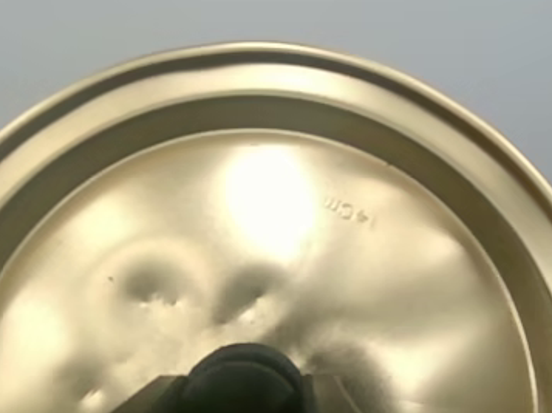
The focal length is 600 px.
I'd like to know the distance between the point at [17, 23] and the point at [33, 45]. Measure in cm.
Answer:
1.4 cm
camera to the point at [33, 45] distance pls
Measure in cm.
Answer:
36.9 cm
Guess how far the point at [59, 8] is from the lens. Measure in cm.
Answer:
36.9 cm
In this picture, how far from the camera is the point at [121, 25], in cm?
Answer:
37.1 cm
